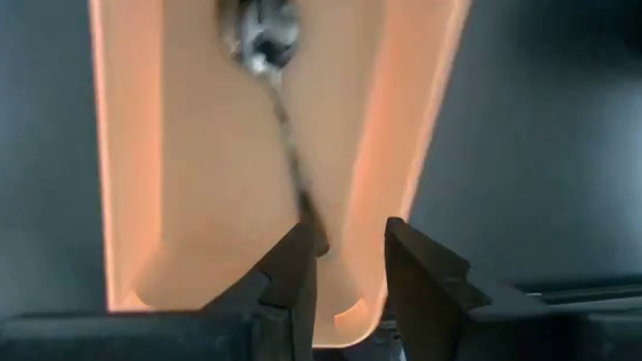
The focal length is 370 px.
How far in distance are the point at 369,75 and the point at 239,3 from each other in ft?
0.242

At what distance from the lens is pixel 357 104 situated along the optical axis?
0.202 metres

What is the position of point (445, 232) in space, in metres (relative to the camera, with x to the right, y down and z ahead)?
(0.083, 0.035, 0.247)

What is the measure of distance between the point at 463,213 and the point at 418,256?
178mm

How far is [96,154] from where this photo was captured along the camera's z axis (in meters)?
0.191

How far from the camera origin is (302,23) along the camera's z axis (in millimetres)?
181

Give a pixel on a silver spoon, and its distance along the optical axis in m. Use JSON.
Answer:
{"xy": [265, 34], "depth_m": 0.175}

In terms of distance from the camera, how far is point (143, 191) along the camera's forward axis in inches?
6.89

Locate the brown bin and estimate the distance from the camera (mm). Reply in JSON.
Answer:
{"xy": [178, 148], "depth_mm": 193}

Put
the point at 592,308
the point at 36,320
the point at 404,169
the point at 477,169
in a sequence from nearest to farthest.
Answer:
the point at 36,320, the point at 404,169, the point at 477,169, the point at 592,308

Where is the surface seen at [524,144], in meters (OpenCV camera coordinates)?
(0.127, -0.023, 0.232)

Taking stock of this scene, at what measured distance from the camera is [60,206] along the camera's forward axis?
0.197 metres

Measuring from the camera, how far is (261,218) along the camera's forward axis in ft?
0.705

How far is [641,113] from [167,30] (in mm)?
285

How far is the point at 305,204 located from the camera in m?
0.216

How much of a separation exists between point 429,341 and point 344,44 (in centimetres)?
15.3

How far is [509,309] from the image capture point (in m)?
0.060

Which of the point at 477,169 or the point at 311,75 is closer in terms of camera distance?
the point at 311,75

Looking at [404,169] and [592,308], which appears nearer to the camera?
[404,169]
